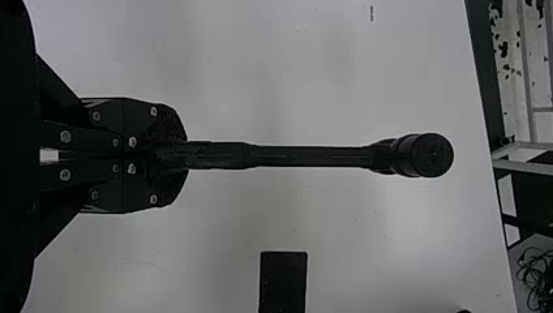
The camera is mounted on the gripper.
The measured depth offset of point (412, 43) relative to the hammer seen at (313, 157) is 16 cm.
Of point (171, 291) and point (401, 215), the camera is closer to point (171, 291).
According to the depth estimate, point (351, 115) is 32 cm from the camera.
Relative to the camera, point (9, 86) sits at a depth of 7 cm.
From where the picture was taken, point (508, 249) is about 158 cm away.
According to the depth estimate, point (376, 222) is 34 cm from the camera.
